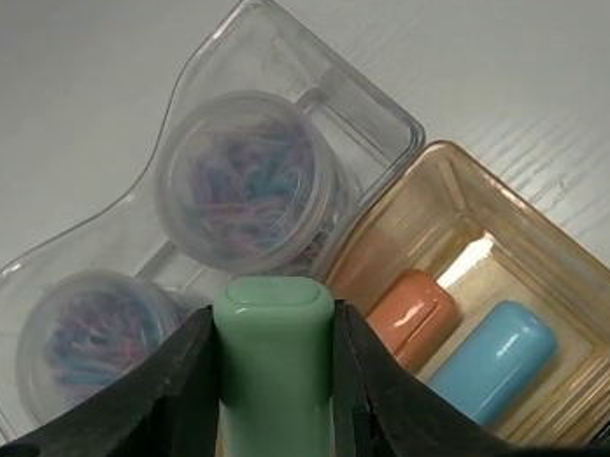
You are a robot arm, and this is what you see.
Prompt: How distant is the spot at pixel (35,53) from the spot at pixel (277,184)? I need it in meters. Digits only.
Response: 0.19

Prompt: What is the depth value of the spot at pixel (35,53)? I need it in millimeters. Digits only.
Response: 340

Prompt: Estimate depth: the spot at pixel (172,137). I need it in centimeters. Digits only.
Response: 23

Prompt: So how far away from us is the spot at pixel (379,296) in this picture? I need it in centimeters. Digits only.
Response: 23

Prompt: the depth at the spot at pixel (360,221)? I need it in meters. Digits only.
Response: 0.20

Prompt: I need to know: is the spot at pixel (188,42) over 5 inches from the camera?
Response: Yes.

